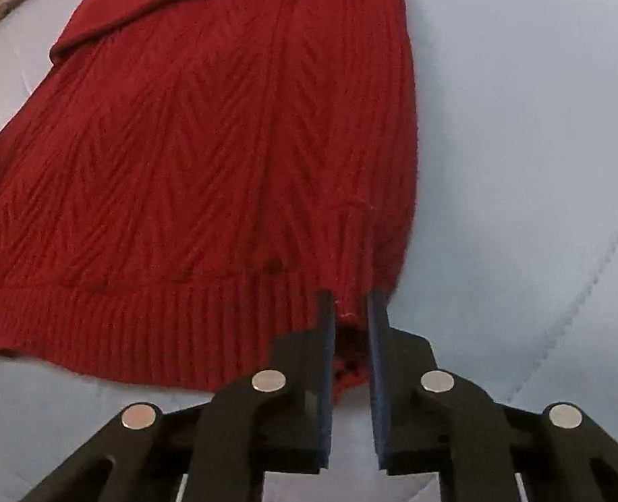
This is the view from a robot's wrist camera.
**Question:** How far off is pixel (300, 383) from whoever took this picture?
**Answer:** approximately 3.4 inches

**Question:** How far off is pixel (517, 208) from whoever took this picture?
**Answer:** approximately 6.6 inches

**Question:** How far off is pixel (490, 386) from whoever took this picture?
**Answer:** approximately 5.7 inches

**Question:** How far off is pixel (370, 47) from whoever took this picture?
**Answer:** approximately 9.1 inches

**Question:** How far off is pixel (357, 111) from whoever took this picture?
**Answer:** approximately 8.1 inches

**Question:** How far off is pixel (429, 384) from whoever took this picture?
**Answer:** approximately 3.2 inches

